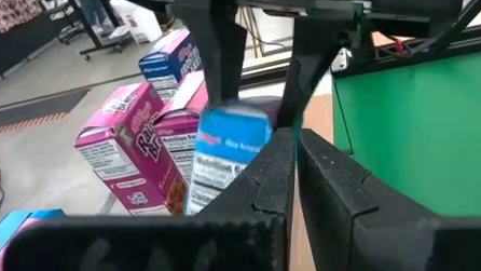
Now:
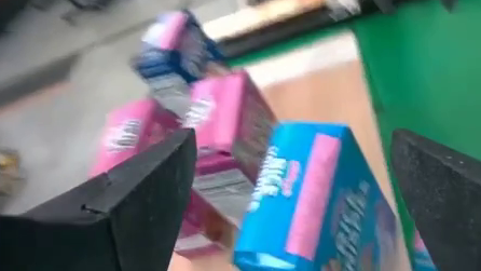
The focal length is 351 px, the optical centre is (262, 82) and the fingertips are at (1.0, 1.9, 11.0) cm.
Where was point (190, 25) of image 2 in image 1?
[192, 41]
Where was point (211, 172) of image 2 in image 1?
[184, 131]
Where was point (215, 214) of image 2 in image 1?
[180, 180]
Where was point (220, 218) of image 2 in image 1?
[183, 185]
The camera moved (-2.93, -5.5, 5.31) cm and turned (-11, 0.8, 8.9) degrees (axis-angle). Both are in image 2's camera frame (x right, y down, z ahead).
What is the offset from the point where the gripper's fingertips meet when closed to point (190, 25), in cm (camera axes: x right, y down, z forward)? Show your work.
Same point in image 1: (192, 41)
Lens distortion: small
Without the rotation = (192, 41) rotated by (11, -0.8, -8.9) degrees = (173, -17)
Parallax in y = -17 - 25 = -42 px
Pixels from centre = -17 - 82 = -99 px
Depth = (focal length × move down - pixels from centre × move ahead) / parallax = (351 × (-5.5) - (-99) × 5.31) / (-42) = (-1930.5 - (-525.69)) / (-42) = -1404.81 / (-42) = 33.4 cm
Right of the camera = (x - centre x) × depth / focal length = (190 - 262) × 33.4 / 351 = -6.9 cm
Down from the camera = (y - centre y) × depth / focal length = (25 - 82) × 33.4 / 351 = -5.4 cm
Offset = (right, down, depth) - fingertips = (-6.9, -5.4, 33.4) - (1.0, 1.9, 11.0) = (-7.9, -7.3, 22.4) cm
Would closing now pinch that exact spot? no
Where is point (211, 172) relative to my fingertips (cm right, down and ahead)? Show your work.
Same point in image 1: (184, 131)
Lens distortion: small
Without the rotation = (184, 131) rotated by (11, -0.8, -8.9) degrees = (183, 75)
Parallax in y = 75 - 172 = -97 px
Pixels from centre = 75 - 82 = -7 px
Depth = (focal length × move down - pixels from centre × move ahead) / parallax = (351 × (-5.5) - (-7) × 5.31) / (-97) = (-1930.5 - (-37.17)) / (-97) = -1893.33 / (-97) = 19.5 cm
Right of the camera = (x - centre x) × depth / focal length = (211 - 262) × 19.5 / 351 = -2.8 cm
Down from the camera = (y - centre y) × depth / focal length = (172 - 82) × 19.5 / 351 = 5.0 cm
Offset = (right, down, depth) - fingertips = (-2.8, 5.0, 19.5) - (1.0, 1.9, 11.0) = (-3.8, 3.1, 8.5) cm
Would closing now pinch that exact spot? no
